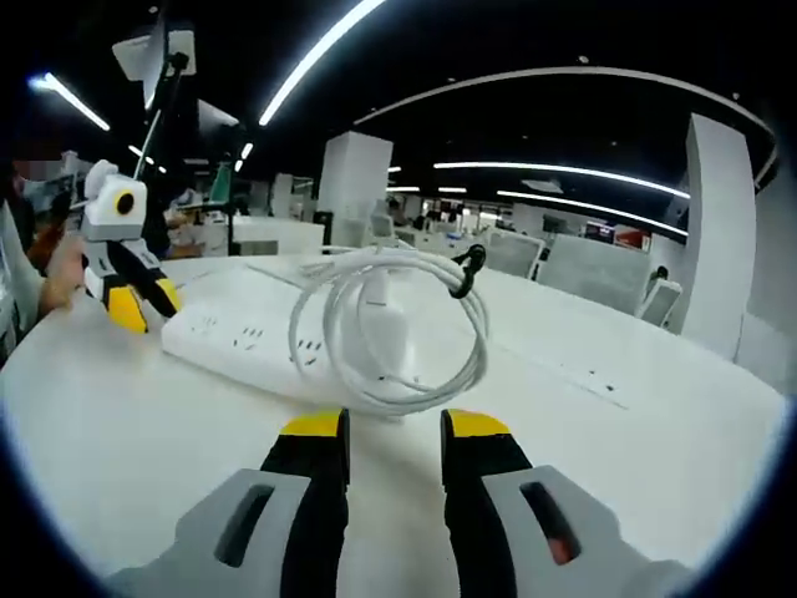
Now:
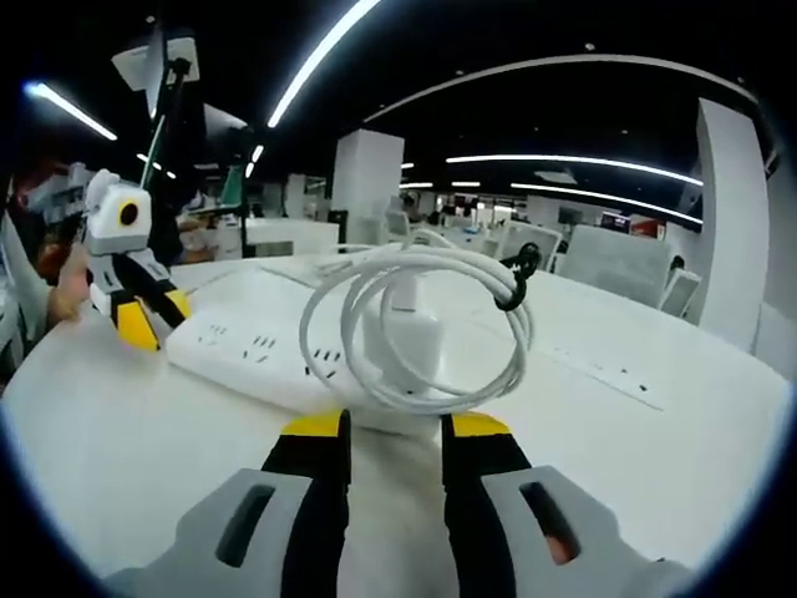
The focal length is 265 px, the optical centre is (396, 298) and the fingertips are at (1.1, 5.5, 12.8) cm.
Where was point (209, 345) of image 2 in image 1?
[201, 335]
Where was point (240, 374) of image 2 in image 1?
[230, 361]
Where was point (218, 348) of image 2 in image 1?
[210, 337]
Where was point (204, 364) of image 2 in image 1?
[196, 352]
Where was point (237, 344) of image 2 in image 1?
[227, 334]
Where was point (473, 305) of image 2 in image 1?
[449, 307]
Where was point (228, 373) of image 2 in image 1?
[219, 360]
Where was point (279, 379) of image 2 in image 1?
[267, 366]
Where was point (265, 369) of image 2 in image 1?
[254, 356]
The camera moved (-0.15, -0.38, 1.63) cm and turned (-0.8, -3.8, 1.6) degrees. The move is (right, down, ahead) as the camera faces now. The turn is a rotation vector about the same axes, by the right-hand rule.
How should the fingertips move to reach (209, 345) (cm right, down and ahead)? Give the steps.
In image 1: (201, 335)
Lens distortion: too large to triangulate
Depth ≈ 15.6 cm
Right of the camera ≈ -13.7 cm
Down from the camera ≈ 3.5 cm
From the fingertips = (right, down, depth) − fingertips = (-13.7, 3.5, 15.6) − (1.1, 5.5, 12.8) = (-14.8, -2.0, 2.8) cm
If I closed now, would that point be between the fingertips? no
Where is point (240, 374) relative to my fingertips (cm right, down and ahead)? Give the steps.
In image 1: (230, 361)
Lens distortion: too large to triangulate
Depth ≈ 14.5 cm
Right of the camera ≈ -10.1 cm
Down from the camera ≈ 4.9 cm
From the fingertips = (right, down, depth) − fingertips = (-10.1, 4.9, 14.5) − (1.1, 5.5, 12.8) = (-11.2, -0.6, 1.7) cm
If I closed now, would that point be between the fingertips? no
